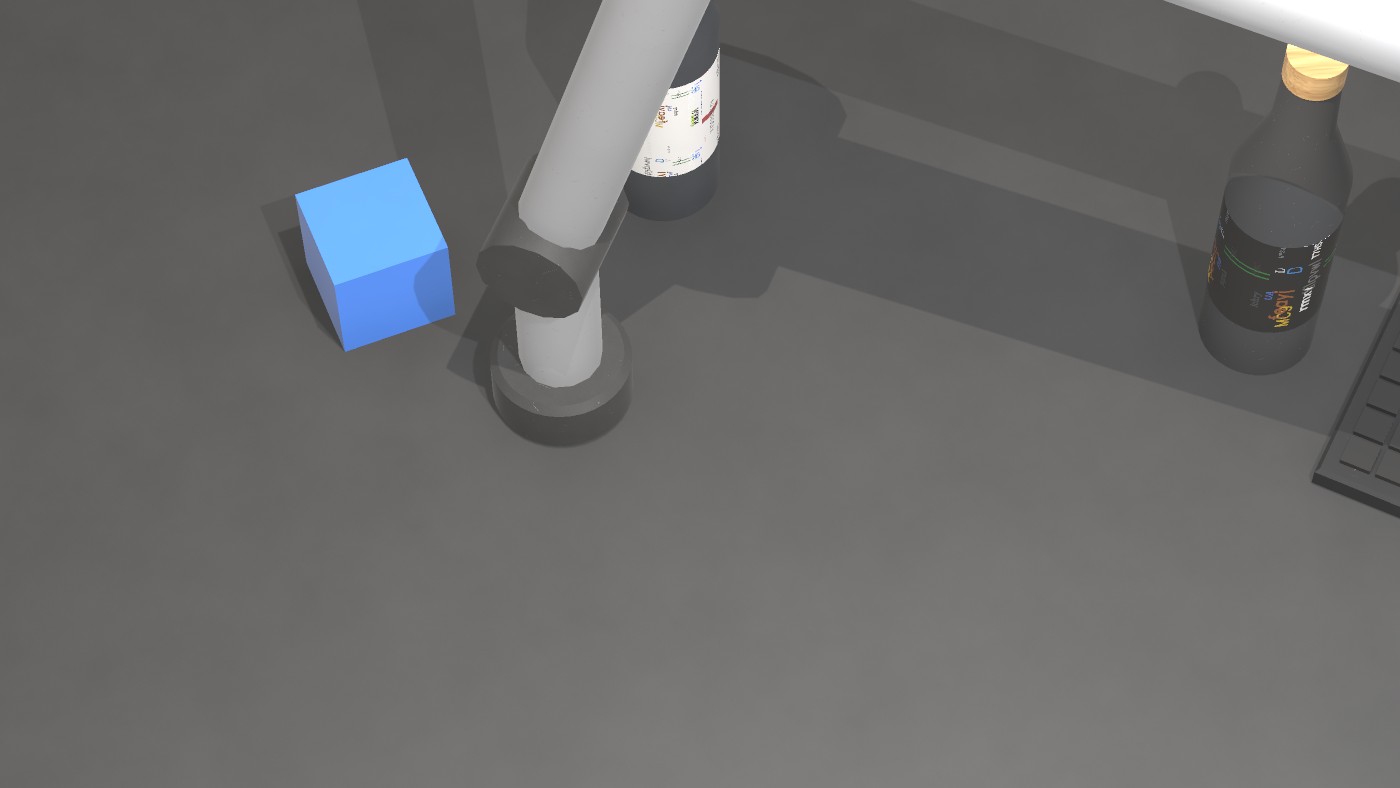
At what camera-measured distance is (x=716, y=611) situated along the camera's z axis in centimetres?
176.9

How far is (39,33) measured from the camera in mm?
1967

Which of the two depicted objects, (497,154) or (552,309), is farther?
(497,154)

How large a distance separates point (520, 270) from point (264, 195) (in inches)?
10.12

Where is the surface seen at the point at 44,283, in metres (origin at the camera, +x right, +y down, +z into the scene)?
(-0.346, -0.058, 1.877)

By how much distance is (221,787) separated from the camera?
1.718 m

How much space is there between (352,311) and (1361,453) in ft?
1.700

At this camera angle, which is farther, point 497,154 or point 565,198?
point 497,154

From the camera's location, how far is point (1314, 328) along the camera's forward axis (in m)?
1.836

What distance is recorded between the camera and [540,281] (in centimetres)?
170.4

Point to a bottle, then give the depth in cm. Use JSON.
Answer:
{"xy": [1279, 224], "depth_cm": 173.1}

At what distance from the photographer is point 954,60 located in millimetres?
1955

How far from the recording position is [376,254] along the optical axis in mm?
1812

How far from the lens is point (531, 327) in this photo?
69.30 inches

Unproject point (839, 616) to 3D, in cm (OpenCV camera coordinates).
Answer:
(6.9, 11.0, 176.7)

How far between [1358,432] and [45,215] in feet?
2.295

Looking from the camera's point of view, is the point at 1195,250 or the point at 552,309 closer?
the point at 552,309

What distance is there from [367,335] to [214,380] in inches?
3.24
